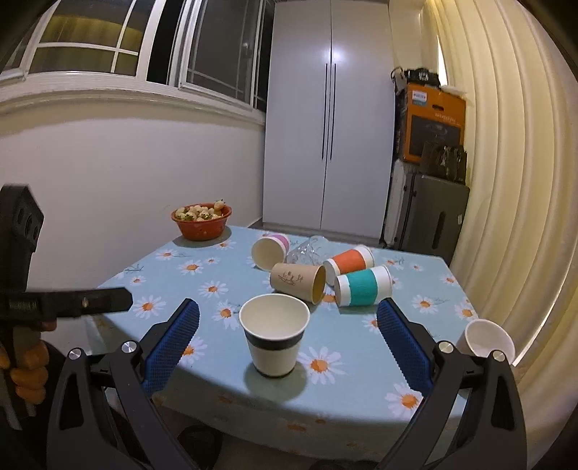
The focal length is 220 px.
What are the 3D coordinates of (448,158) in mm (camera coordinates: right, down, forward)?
(920, -463, 954)

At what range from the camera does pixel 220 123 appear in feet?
3.695

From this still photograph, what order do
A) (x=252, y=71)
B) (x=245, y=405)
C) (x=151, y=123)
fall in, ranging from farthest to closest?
(x=252, y=71) → (x=151, y=123) → (x=245, y=405)

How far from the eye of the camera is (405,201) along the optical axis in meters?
1.263

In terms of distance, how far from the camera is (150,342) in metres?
0.069

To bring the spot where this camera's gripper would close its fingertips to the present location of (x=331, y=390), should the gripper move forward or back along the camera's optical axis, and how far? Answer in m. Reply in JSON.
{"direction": "forward", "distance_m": 0.094}

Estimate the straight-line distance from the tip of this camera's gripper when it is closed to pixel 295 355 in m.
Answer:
0.141

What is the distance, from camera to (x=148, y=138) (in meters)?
0.678

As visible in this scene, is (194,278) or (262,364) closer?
(262,364)

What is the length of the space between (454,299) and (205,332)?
50.8 cm

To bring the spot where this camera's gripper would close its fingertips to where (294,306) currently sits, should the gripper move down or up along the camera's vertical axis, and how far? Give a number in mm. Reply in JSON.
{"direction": "down", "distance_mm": 40}

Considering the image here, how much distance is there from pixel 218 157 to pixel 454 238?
1.490 meters

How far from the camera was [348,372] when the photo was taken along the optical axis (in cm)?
24.8

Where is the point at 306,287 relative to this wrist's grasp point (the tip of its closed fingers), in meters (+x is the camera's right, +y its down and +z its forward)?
(0.031, 0.041, 0.230)

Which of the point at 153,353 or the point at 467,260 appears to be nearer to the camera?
the point at 153,353

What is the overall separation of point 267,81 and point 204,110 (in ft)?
3.049

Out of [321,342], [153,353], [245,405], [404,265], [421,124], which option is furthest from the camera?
[421,124]

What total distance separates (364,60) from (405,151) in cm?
84.5

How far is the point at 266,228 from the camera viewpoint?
6.567ft

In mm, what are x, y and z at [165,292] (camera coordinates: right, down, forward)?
(-235, 102, 380)

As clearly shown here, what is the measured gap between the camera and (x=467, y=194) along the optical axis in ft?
3.096

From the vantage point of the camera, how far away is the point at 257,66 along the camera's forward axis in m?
1.347

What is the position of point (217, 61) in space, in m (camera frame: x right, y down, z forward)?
(-0.416, -1.072, 0.964)

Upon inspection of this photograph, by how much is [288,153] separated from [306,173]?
0.712 feet

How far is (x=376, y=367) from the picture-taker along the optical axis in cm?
25.2

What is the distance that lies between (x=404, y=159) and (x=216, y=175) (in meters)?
1.199

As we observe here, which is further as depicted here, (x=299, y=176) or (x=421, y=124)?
(x=299, y=176)
